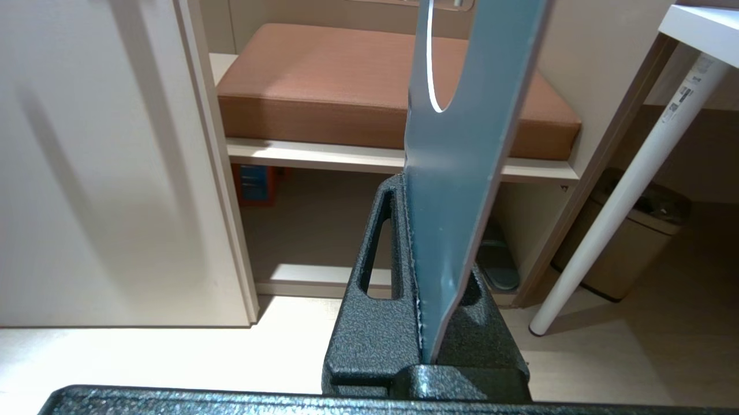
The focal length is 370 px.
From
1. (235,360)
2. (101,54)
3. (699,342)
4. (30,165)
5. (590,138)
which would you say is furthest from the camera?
(699,342)

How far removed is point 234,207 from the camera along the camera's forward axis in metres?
0.687

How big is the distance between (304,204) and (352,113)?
505 mm

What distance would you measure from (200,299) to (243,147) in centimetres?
35.7

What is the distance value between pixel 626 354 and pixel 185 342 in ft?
3.488

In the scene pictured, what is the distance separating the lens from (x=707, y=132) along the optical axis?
4.093 feet

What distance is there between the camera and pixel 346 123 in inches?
27.55

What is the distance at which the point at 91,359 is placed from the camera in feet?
2.602

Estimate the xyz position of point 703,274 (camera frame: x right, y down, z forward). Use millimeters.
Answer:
(1041, 205, 1154)

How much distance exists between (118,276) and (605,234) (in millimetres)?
953

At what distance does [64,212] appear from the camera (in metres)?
0.630

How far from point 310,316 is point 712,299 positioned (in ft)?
3.822

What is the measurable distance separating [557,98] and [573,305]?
57.4cm

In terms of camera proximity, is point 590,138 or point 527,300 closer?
point 590,138

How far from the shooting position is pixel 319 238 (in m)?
1.044

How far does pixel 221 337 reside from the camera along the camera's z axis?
865 millimetres

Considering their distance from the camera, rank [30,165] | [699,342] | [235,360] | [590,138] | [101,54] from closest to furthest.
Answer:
[101,54]
[30,165]
[590,138]
[235,360]
[699,342]

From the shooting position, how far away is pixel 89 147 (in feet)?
1.820

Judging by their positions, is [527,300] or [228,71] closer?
[228,71]

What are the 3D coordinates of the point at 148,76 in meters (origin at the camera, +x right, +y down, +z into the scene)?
(-0.298, -0.177, 0.495)

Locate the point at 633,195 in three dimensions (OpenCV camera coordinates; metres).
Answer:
(0.449, -0.023, 0.631)

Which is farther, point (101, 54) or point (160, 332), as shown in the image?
point (160, 332)

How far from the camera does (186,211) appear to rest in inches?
25.51
